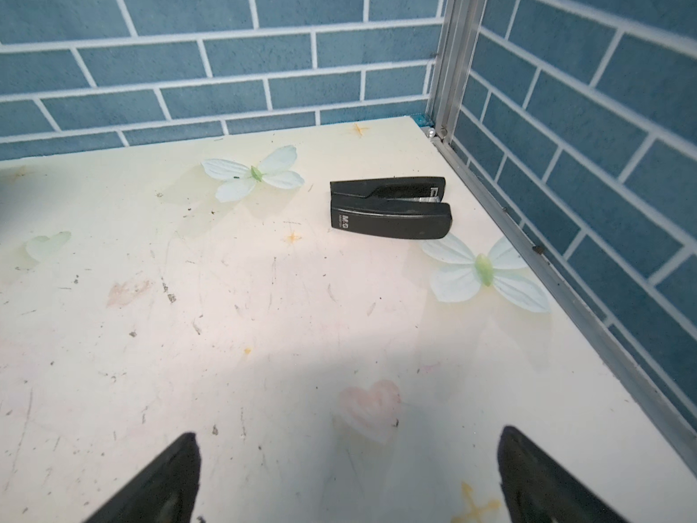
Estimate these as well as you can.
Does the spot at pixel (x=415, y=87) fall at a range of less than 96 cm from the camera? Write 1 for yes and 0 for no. 1
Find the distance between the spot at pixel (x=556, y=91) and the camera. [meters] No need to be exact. 0.28 m.
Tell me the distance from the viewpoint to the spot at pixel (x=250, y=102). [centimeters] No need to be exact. 39 cm.
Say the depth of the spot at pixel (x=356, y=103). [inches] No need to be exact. 17 in.
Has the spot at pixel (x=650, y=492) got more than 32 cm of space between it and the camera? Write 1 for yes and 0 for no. 0
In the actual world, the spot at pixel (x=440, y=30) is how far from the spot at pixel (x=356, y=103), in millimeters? 128 mm.
